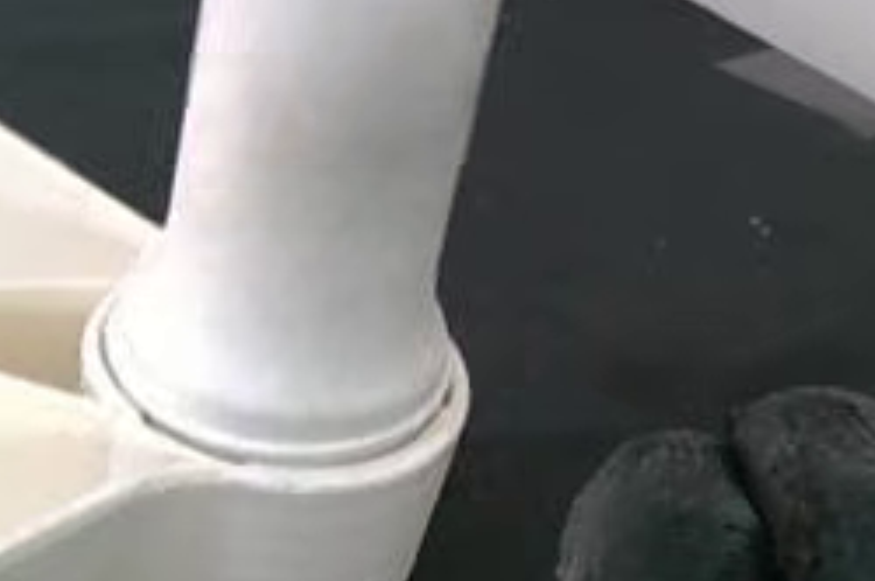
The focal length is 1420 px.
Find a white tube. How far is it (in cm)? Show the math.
Position in the image: (274, 334)
Edges: (200, 26), (479, 74)
Size in pixels = sqrt((479 - 200)**2 + (74 - 26)**2) = 283 px
Physical size ~ 3.5 cm
Distance from the camera = focal length * physical size / size in pixels = 1420 * 3.5 / 283 = 17.6 cm
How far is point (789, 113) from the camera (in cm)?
44.2
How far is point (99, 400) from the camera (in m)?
0.19
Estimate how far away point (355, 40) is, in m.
0.17
